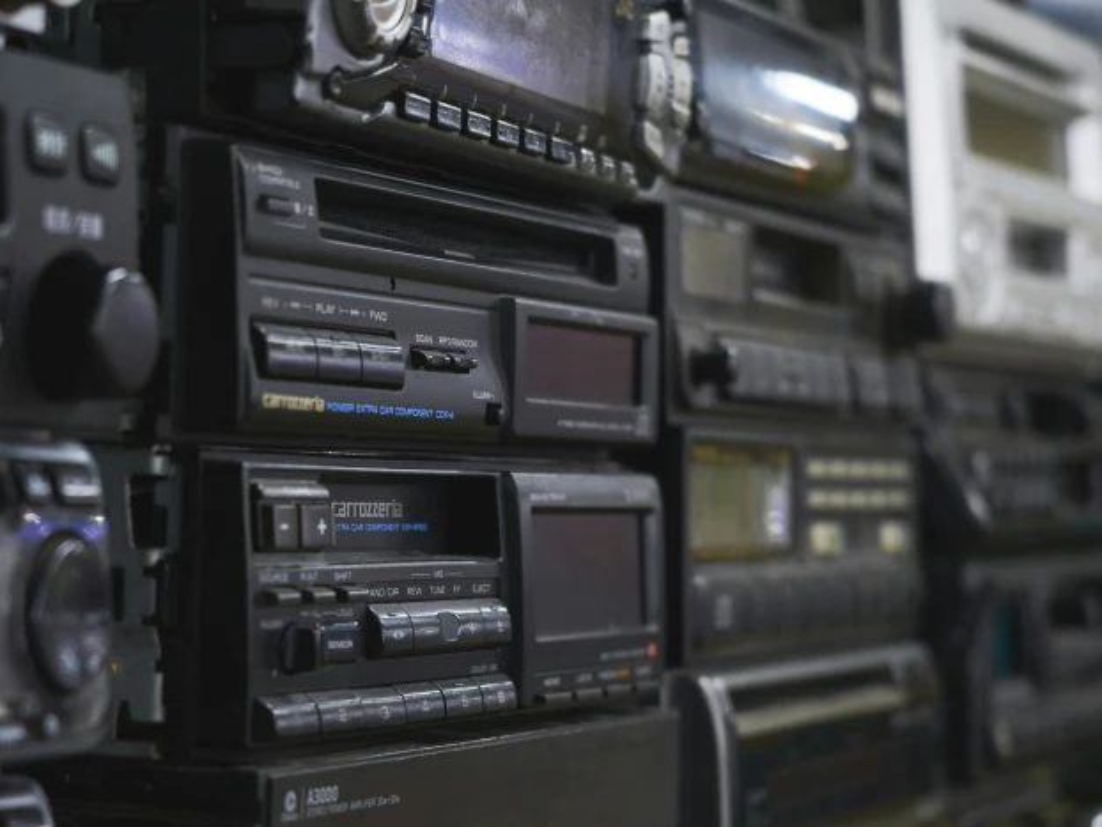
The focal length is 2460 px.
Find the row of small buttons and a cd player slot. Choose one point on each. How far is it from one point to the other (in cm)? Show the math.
Row of small buttons: pixel (381, 707), depth: about 87.3 cm
Cd player slot: pixel (457, 232), depth: about 96.7 cm
Offset in the image plane: about 17.9 cm
Depth offset = 96.7 - 87.3 = 9.4 cm
Straight-line distance = sqrt(offset in the image plane^2 + depth offset^2) = sqrt(17.9^2 + 9.4^2) = 20.2 cm
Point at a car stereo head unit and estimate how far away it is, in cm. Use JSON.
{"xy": [403, 597], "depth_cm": 89.5}
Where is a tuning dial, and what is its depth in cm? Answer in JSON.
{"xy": [69, 613], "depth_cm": 74.1}
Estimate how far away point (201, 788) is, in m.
0.840
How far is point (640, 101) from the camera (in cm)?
101.4
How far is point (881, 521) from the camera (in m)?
1.296
